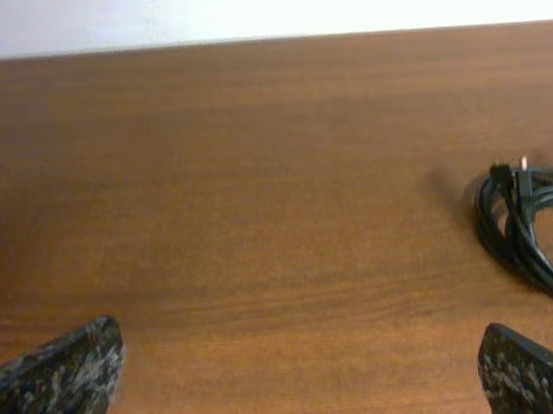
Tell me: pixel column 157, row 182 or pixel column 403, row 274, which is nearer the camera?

pixel column 403, row 274

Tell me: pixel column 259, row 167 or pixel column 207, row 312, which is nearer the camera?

pixel column 207, row 312

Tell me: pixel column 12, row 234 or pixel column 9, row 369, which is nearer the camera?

pixel column 9, row 369

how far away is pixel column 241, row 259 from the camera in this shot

32.9cm

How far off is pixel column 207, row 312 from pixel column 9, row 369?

24.1cm

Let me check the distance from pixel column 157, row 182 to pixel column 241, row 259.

13.2cm

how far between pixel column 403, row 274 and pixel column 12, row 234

36.2cm

